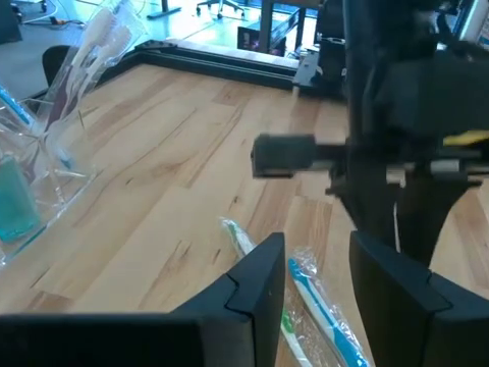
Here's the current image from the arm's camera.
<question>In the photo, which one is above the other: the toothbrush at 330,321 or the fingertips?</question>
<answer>the fingertips</answer>
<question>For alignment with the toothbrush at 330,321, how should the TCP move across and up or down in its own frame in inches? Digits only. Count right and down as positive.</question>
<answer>(0.8, 5.0)</answer>
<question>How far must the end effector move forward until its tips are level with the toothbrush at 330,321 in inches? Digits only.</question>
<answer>4.1</answer>
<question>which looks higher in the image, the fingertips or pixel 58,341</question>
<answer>the fingertips</answer>
